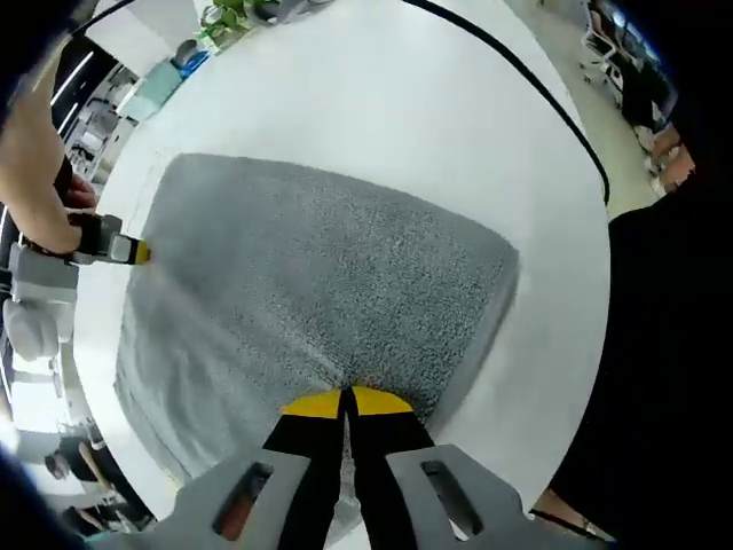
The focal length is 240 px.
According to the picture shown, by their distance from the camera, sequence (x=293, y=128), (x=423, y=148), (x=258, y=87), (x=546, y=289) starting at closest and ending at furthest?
(x=546, y=289), (x=423, y=148), (x=293, y=128), (x=258, y=87)

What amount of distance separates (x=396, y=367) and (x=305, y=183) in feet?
0.397

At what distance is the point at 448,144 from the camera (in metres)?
0.126

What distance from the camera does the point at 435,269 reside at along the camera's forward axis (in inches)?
4.32

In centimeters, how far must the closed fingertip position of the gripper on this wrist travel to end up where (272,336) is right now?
4.8

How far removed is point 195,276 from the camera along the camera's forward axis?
15.7cm

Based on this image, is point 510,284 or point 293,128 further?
point 293,128

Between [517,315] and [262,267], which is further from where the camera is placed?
[262,267]

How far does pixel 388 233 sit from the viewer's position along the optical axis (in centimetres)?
12.0

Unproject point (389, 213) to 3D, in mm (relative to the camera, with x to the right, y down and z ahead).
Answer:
(17, -34, 123)

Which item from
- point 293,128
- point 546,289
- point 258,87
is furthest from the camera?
point 258,87

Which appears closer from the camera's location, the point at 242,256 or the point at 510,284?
the point at 510,284

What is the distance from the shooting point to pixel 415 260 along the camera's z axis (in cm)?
11.3

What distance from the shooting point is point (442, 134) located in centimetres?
12.8

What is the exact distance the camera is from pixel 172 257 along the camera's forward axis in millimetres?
173

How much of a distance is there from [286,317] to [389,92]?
0.601 ft

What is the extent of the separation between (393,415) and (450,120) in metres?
0.172

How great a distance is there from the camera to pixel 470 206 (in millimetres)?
115

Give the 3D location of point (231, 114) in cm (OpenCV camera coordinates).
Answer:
(-15.0, -19.8, 21.3)

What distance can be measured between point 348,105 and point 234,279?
0.156 m

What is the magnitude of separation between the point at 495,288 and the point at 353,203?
87 millimetres

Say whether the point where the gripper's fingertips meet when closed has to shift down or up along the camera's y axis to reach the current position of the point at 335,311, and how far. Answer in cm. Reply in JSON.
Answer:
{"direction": "up", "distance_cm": 3.4}

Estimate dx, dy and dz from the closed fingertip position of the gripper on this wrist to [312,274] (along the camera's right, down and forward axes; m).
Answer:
(-0.021, -0.053, 0.004)

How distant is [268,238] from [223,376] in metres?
0.093

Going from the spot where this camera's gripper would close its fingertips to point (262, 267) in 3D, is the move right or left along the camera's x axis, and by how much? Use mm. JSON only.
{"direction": "left", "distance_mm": 54}

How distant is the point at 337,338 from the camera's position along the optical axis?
0.383 feet

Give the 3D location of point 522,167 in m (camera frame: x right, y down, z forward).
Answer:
(0.099, -0.066, 0.109)
